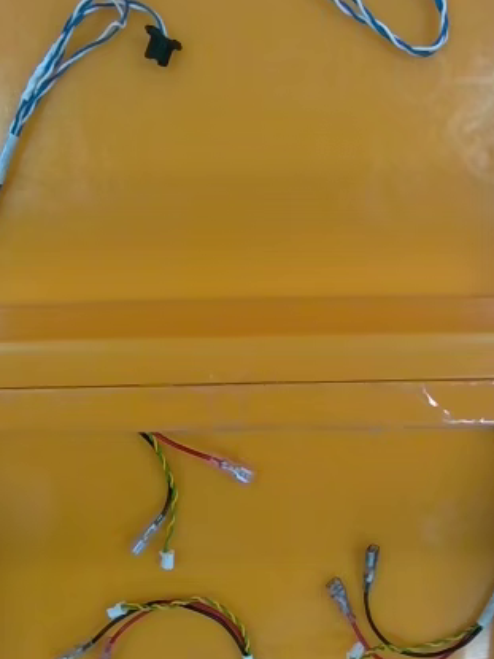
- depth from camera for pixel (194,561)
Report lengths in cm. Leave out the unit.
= 27.6
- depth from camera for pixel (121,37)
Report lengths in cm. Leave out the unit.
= 24.2
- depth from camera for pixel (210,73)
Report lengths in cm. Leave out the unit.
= 24.6
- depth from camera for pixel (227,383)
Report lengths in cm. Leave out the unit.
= 20.0
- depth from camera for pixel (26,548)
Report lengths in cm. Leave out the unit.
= 27.3
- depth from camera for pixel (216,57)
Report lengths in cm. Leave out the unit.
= 24.5
